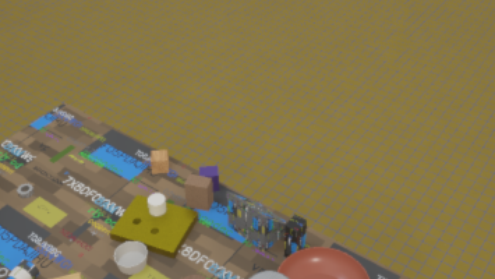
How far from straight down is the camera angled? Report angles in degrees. about 50 degrees
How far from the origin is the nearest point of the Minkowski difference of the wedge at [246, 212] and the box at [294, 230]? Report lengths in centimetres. about 2.4 centimeters
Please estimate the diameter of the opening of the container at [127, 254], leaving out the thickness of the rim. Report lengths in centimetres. about 4.8 centimeters
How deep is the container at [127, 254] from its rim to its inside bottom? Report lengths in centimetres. about 2.0 centimeters
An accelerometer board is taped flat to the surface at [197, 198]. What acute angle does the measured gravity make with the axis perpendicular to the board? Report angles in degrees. about 90 degrees
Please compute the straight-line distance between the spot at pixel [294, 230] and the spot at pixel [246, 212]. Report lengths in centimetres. about 8.6 centimeters
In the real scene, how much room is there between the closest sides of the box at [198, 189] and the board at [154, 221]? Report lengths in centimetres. about 1.6 centimeters
